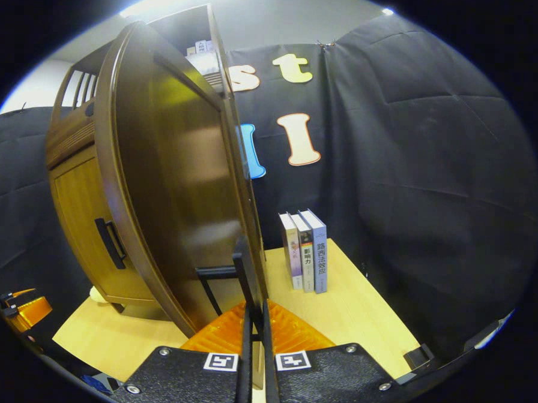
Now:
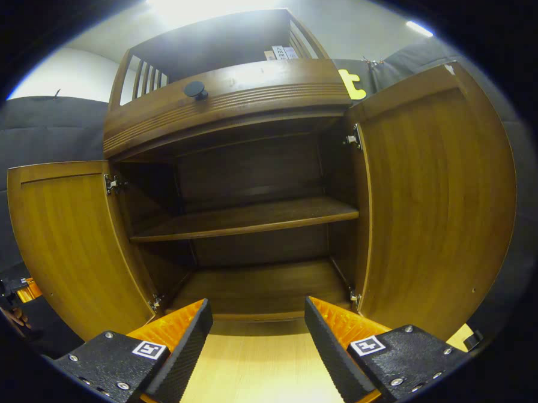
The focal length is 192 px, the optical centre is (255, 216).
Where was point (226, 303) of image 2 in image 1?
hidden
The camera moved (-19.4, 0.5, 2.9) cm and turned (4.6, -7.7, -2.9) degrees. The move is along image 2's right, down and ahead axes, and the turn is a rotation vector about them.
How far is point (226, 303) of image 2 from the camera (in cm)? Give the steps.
In image 1: hidden, so can't triangulate
Depth ≈ 52.6 cm
